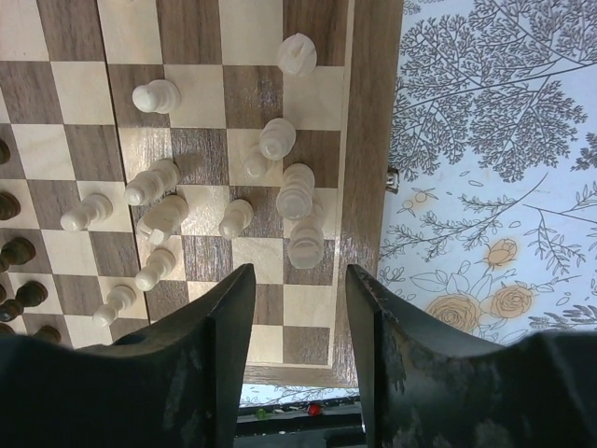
The correct sideways move for the gripper to line up with the dark brown wooden chessman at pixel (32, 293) is to the left.
Horizontally, the gripper falls on this side of the dark pawn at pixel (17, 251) in the photo: right
